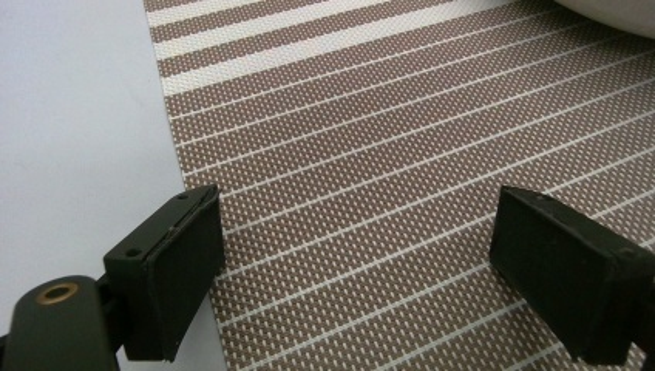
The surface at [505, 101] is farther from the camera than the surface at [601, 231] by 3 inches.
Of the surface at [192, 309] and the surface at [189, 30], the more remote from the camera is the surface at [189, 30].
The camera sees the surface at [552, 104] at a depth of 5 inches.
